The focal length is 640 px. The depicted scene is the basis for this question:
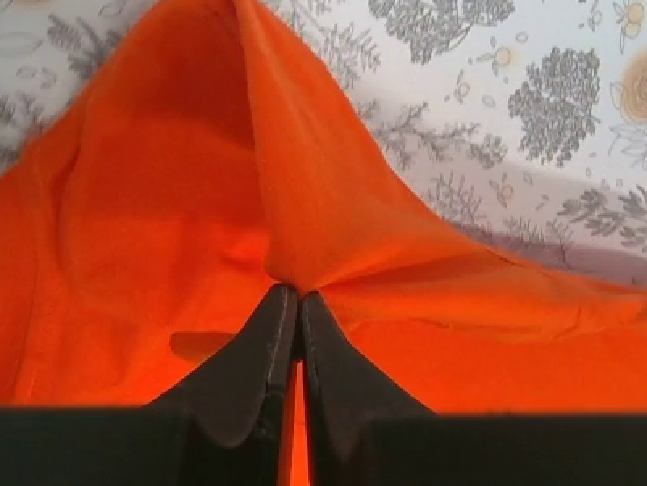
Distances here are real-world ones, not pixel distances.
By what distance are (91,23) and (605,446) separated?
26.2 cm

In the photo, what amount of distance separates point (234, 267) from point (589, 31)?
21.8 cm

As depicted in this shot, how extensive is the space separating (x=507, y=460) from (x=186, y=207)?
0.26 metres

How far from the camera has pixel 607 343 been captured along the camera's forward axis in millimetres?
389

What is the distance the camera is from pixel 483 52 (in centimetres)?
31.1

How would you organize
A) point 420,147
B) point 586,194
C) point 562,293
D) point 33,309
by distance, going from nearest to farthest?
1. point 33,309
2. point 420,147
3. point 562,293
4. point 586,194

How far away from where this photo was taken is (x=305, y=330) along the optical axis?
0.11 m

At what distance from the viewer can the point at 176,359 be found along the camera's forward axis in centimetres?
29.7

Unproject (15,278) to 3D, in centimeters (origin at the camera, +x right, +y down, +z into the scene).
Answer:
(-13.3, 1.5, 26.7)

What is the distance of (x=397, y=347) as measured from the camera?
337 millimetres

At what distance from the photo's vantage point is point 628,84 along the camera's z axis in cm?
34.6

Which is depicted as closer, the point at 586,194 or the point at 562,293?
the point at 562,293

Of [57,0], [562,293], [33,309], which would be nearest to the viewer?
[57,0]

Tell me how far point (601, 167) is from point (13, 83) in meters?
0.30

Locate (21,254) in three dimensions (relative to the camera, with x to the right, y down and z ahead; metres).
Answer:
(-0.129, 0.005, 0.264)

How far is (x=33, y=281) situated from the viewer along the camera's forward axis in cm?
26.9

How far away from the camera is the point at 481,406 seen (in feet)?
1.23

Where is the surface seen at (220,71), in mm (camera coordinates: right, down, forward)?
(-43, -71, 258)

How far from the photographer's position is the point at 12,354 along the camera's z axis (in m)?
0.28

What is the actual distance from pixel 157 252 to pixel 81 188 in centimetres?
4.3

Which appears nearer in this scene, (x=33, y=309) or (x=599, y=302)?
(x=33, y=309)

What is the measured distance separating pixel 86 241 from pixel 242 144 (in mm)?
79

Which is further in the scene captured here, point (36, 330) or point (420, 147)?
point (420, 147)
